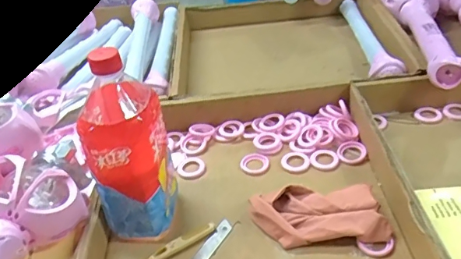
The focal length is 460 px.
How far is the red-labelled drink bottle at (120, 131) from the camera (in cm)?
50.2
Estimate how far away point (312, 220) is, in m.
0.508
